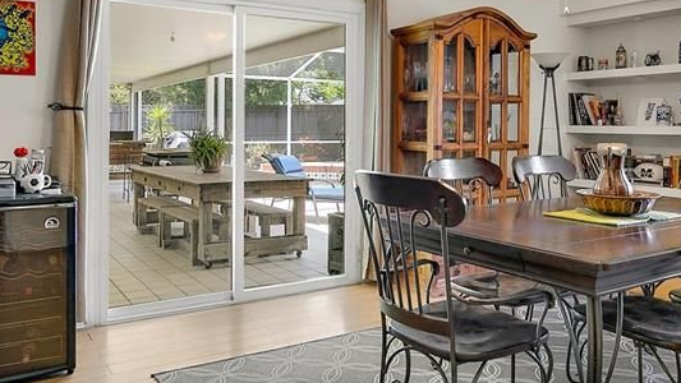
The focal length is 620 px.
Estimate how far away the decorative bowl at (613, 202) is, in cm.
263.1
